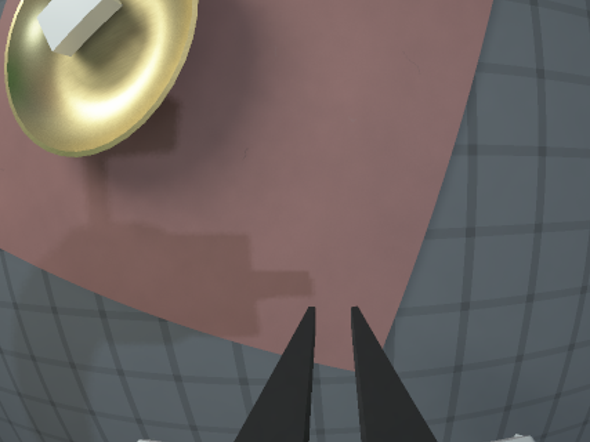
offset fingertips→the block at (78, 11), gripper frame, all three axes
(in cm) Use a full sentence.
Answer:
To bring the fingertips to the block at (78, 11), the gripper must move 14.0 centimetres left, 15.8 centimetres up and 2.3 centimetres forward.
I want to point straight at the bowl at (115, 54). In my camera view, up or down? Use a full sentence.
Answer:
To point right at the bowl at (115, 54), the image-frame shift for the gripper is up.
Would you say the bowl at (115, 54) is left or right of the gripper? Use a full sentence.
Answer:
For alignment with the bowl at (115, 54), the direction of travel is left.
